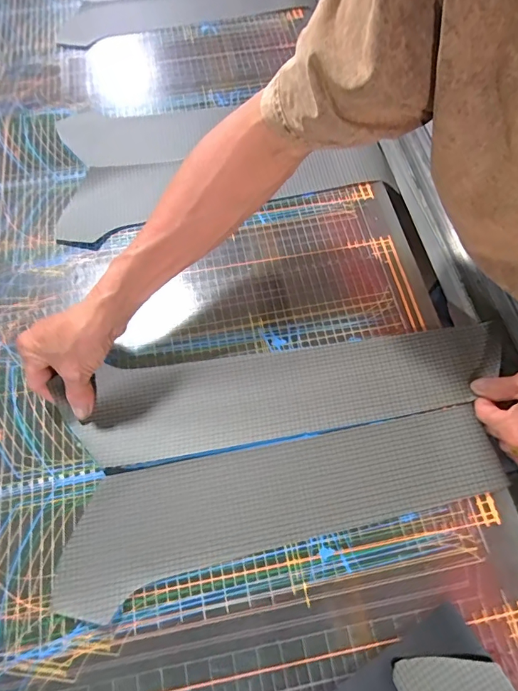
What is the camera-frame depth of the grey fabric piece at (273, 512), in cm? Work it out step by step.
Edges: (54, 578), (486, 432)
True size parallel to the image plane ≈ 42.6 cm
Size in the image = √((486 - 54)² + (578 - 432)²) = 456 px
Focal length ≈ 410 px
Distance = focal length × true size / size in the image = 410 × 42.6 / 456 = 38.3 cm
